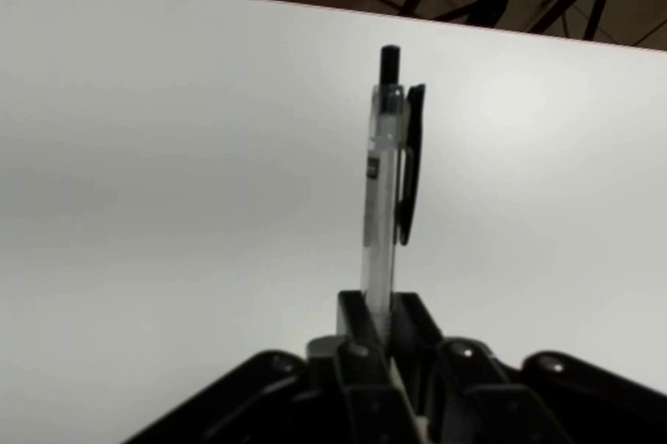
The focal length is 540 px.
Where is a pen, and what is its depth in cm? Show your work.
Location: (380, 191)
Edges: (365, 193), (414, 196)
Span in the image = √((414 − 365)² + (196 − 193)²) = 49 px
True span ≈ 1.6 cm
Distance from the camera = focal length × true span / span in the image = 540 × 1.6 / 49 = 17.6 cm
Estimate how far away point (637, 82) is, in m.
0.433
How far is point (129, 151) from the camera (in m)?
0.375
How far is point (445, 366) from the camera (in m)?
0.123
